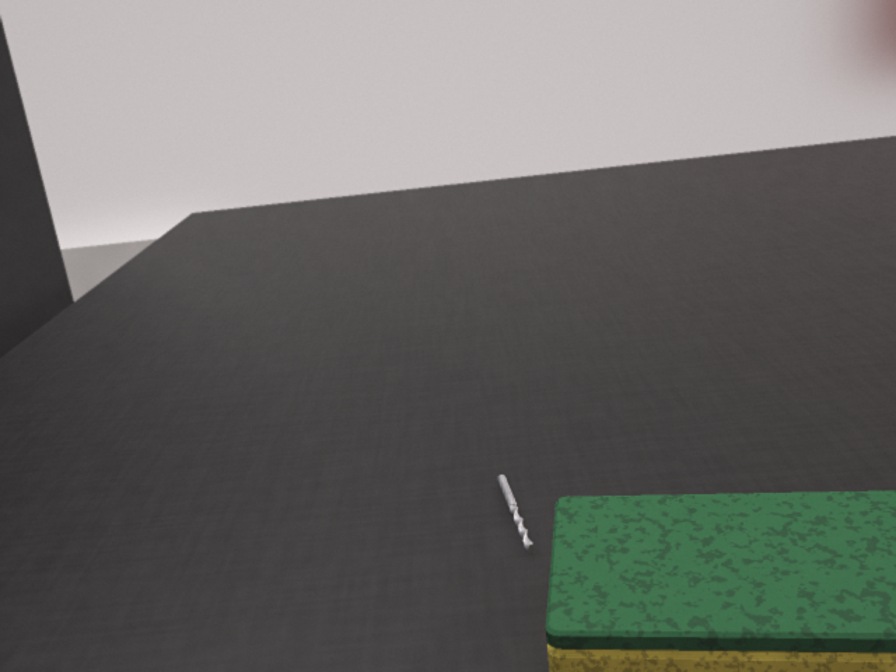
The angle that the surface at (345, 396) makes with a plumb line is 90 degrees.
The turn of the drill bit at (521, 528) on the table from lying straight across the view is 82 degrees.
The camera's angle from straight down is 71 degrees.
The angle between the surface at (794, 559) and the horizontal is 0 degrees.
